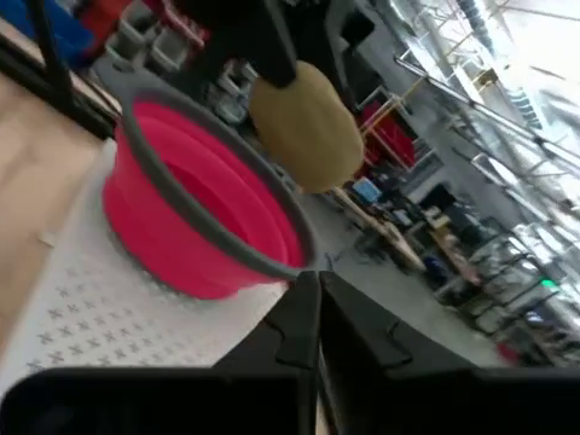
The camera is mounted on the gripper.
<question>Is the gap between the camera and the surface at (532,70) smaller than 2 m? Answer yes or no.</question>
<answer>No.</answer>
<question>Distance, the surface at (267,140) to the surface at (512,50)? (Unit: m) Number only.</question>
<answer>4.953</answer>
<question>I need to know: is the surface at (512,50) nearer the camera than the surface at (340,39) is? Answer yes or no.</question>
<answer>No.</answer>
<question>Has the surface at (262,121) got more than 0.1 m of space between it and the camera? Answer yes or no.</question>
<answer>Yes.</answer>
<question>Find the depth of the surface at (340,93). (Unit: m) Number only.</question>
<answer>0.226</answer>
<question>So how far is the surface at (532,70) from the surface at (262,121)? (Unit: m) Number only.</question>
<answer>4.779</answer>
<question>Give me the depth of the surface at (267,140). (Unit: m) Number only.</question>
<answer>0.205</answer>
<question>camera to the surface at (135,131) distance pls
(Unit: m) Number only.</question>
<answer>0.224</answer>
